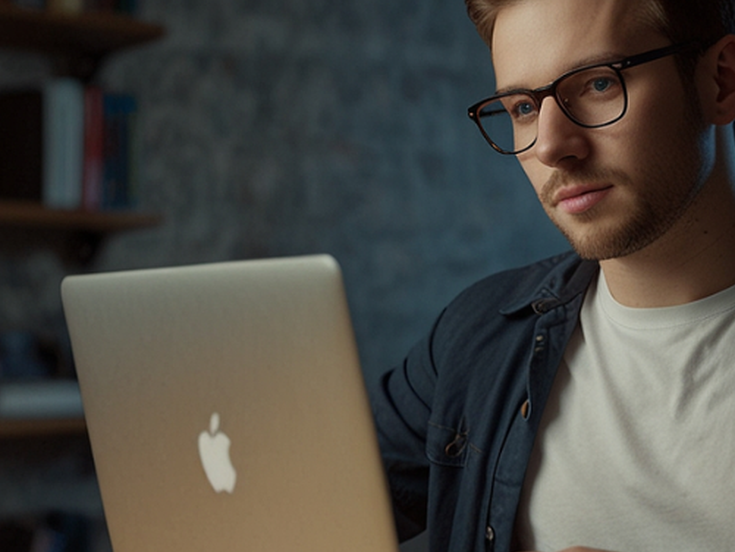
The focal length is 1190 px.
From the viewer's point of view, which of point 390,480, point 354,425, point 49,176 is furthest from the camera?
point 49,176

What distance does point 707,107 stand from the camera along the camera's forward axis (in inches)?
53.7

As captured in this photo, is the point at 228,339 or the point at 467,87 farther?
the point at 467,87

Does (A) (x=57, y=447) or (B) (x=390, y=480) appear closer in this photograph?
(B) (x=390, y=480)

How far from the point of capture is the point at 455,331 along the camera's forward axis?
1582mm

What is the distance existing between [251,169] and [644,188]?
1.83m

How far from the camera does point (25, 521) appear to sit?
2.69 metres

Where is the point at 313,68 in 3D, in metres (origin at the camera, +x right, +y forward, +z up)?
(-0.14, 3.11, 0.54)

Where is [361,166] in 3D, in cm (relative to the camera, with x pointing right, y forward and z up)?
(-1, 317, 29)

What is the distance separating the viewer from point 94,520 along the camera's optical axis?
9.03ft

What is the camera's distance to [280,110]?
10.1 ft

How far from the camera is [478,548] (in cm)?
141

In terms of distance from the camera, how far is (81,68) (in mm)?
2786

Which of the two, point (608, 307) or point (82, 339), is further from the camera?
point (608, 307)

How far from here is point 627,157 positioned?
1302 mm

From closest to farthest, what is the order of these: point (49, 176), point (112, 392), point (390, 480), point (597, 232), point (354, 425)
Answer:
point (354, 425) < point (112, 392) < point (597, 232) < point (390, 480) < point (49, 176)

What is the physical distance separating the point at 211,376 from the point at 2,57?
2084 mm

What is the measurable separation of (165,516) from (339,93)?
7.53 feet

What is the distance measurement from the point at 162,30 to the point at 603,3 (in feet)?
4.81

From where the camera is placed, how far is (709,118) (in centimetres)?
137

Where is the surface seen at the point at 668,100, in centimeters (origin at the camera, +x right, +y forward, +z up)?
(34, 131, 20)

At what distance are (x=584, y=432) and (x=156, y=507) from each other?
587mm

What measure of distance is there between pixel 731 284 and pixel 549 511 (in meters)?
0.34
